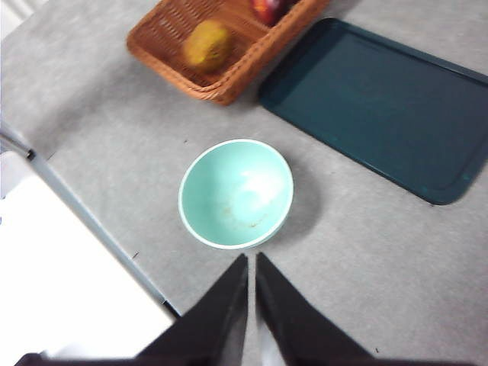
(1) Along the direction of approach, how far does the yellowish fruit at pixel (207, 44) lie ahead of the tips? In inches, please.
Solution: The gripper's remaining advance to be level with the yellowish fruit at pixel (207, 44) is 14.5 inches.
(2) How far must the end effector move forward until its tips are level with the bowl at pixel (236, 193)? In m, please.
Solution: In the pointing direction, the distance still to close between the jaws and the bowl at pixel (236, 193) is 0.267 metres.
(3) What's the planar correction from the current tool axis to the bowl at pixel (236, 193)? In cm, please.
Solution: In the end effector's frame, pointing the fingers straight at the bowl at pixel (236, 193) calls for a shift of 1.6 centimetres to the left and 8.6 centimetres down.
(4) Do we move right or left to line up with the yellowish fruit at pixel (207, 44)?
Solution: Aligning the TCP with the yellowish fruit at pixel (207, 44) requires a shift to the left.
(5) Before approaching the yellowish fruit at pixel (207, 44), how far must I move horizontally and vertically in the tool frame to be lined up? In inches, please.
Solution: To line the gripper up with the yellowish fruit at pixel (207, 44) in its own frame, it should move 2.2 inches to the left and 3.0 inches up.
